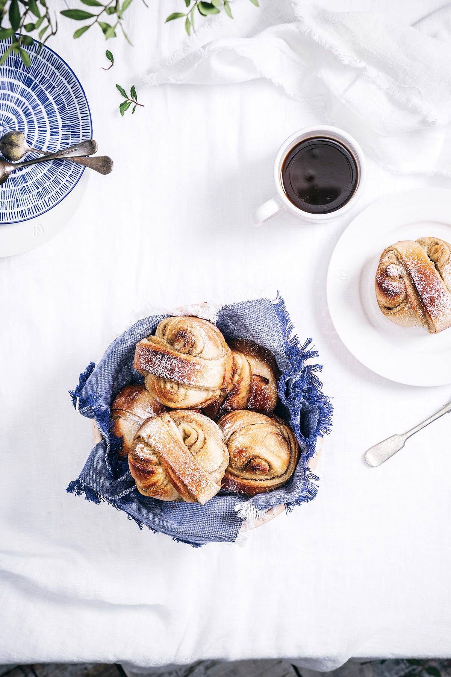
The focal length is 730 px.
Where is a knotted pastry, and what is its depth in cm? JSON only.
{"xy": [178, 457], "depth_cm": 64.7}
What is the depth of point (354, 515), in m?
0.794
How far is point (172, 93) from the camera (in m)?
0.809
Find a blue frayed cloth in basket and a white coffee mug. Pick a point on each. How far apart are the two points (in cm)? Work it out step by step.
Blue frayed cloth in basket: at (225, 503), depth ≈ 69.5 cm
White coffee mug: at (281, 195), depth ≈ 73.6 cm
Difference across the image ≈ 30.5 cm
Depth difference = 73.6 - 69.5 = 4.1 cm
Straight-line distance = sqrt(difference across the image^2 + depth difference^2) = sqrt(30.5^2 + 4.1^2) = 30.8 cm
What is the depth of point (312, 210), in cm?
74.6
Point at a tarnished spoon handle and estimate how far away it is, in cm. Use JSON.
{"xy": [64, 154], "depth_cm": 77.5}
